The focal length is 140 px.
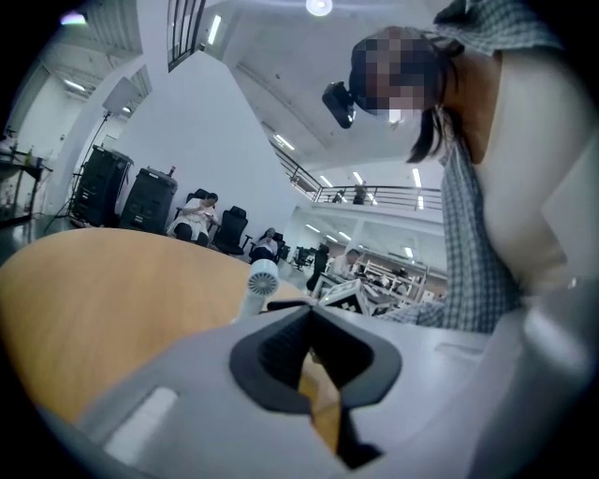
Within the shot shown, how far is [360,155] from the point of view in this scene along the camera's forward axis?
4341mm

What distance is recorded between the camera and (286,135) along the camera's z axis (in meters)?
5.558

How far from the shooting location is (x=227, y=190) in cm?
231.5

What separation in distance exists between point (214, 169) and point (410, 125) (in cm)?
520.7

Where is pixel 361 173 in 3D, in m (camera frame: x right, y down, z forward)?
(2.673, -2.906, 5.773)

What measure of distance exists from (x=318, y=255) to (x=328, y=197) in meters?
3.848

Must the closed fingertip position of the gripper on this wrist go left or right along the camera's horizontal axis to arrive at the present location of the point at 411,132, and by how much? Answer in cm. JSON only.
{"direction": "right", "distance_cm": 318.8}

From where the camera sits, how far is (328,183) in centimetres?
773.0

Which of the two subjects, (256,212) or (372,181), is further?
(372,181)

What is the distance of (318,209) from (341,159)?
2.226 metres

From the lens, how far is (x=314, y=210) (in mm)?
5044

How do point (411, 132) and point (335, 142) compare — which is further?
point (335, 142)

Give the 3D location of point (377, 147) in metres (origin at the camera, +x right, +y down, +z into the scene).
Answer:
(2.477, -2.989, 3.859)

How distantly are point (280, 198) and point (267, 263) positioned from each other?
2.944 metres

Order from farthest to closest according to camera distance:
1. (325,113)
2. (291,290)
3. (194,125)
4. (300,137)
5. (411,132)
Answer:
(300,137) → (325,113) → (411,132) → (194,125) → (291,290)

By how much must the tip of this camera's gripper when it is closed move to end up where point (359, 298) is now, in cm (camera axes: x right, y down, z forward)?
(7.7, 3.7, 8.1)

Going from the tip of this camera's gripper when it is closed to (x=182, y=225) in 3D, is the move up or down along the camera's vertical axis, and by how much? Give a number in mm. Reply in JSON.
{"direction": "up", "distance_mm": 212}

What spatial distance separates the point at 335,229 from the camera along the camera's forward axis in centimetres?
608.5

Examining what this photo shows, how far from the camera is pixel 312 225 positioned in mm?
6527

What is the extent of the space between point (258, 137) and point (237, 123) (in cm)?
49.4

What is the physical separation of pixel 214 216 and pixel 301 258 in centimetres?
380.8

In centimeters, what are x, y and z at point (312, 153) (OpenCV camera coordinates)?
(46.2, -401.6, 614.7)

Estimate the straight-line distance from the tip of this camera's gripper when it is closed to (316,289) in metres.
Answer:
1.661

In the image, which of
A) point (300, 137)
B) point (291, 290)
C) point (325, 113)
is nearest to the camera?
point (291, 290)

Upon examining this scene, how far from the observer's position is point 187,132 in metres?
1.586

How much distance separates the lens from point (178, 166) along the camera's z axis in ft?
5.506

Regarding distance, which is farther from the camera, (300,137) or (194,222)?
(300,137)
